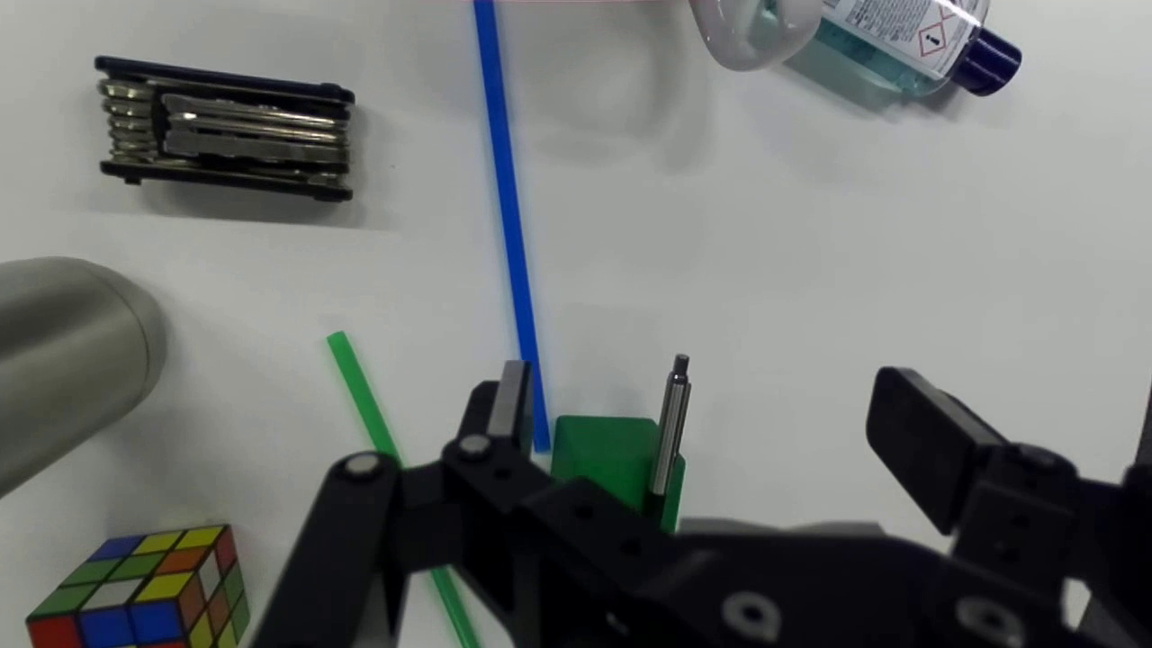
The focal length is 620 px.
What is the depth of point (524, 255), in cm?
28.2
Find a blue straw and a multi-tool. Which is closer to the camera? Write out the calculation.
Blue straw: at (508, 197), depth ≈ 27.4 cm
Multi-tool: at (225, 134), depth ≈ 22.4 cm
Comparison: 22.4 < 27.4
Answer: multi-tool
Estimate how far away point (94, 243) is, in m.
0.25
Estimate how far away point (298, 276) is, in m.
0.27
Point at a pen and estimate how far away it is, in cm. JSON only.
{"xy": [672, 422], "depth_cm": 25.1}
